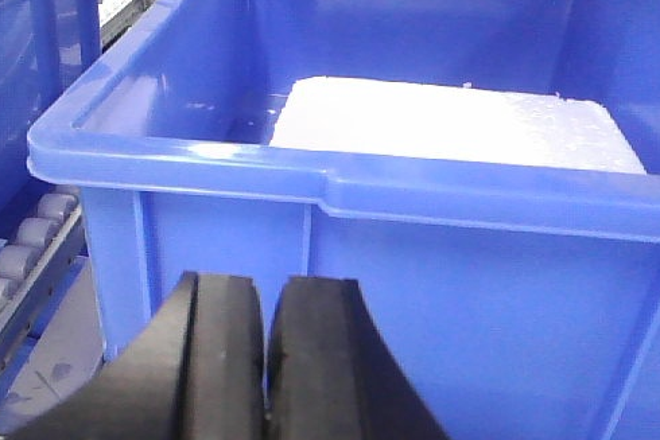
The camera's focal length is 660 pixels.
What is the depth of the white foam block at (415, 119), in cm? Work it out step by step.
True size ≈ 24.3 cm
Edge pixels: (281, 110), (622, 135)
Apparent size = √((622 − 281)² + (135 − 110)²) = 342 px
Distance from the camera = focal length × true size ÷ apparent size = 660 × 24.3 ÷ 342 = 46.9 cm
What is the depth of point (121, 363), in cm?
8.6
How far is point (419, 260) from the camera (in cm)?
26.4
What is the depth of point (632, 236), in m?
0.23
